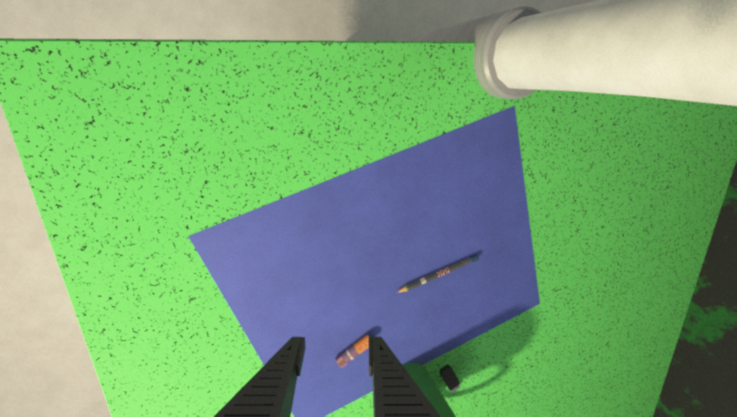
Q1. In a straight line, how far is the plug from the fingertips in cm? Round it.
A1. 44 cm

Q2. Need the left-right offset of the pencil wrt the fingertips. Measure in cm. Round it.
A2. 10 cm right

Q3. Project the fingertip-to-battery vector onto the approach axis: how long is it in cm? Round it.
A3. 22 cm

Q4. For alignment with pixel (643, 70), what lateral step should the arm take in cm? Round it.
A4. 19 cm right

